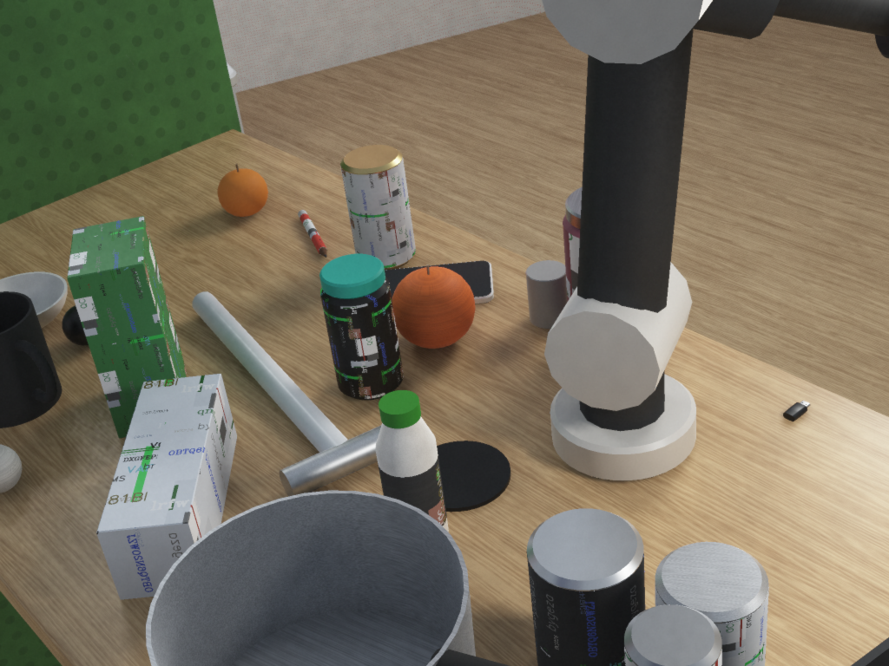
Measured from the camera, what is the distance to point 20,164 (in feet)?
4.925

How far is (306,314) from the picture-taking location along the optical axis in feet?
4.095

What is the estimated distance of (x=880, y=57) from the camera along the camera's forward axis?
3.590 m

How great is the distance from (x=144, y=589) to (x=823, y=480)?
534 millimetres

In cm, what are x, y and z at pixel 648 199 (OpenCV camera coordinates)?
(14.5, -9.5, 85.6)

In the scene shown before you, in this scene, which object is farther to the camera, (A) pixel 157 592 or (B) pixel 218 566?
(B) pixel 218 566

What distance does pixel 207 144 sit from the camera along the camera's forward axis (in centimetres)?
165.3

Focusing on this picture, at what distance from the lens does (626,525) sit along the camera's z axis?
774mm

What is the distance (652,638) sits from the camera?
66.2cm

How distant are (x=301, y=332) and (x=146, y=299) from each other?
0.219 metres

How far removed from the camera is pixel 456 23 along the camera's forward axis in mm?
4142

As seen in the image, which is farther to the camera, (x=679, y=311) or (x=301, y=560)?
(x=679, y=311)

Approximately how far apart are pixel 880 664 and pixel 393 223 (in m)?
0.745

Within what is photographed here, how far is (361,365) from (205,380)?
5.46 inches

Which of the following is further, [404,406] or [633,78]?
[404,406]

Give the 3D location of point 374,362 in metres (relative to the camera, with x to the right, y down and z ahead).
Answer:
(-0.063, 0.027, 1.081)

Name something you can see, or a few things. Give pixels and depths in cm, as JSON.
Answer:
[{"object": "bottle", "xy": [409, 456], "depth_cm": 88.3}, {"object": "jar", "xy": [361, 326], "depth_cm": 105.8}]

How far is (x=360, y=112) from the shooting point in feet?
12.053
